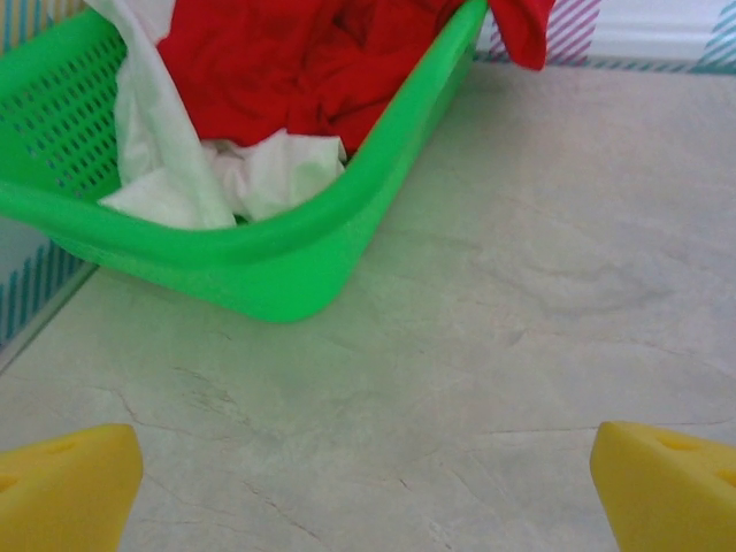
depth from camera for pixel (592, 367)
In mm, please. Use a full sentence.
Pixel (592, 367) is at a depth of 209 mm.
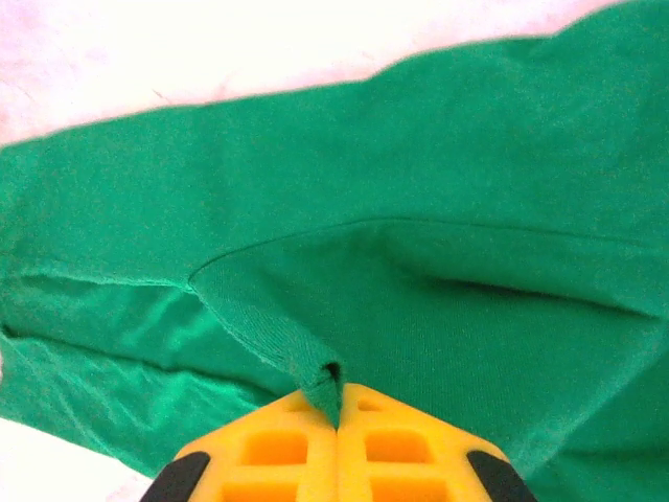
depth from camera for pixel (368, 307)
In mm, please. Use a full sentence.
Pixel (368, 307) is at a depth of 207 mm.
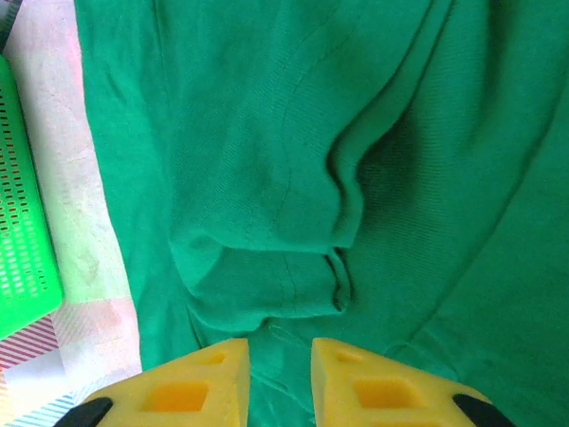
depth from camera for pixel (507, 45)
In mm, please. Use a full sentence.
Pixel (507, 45) is at a depth of 79 mm.
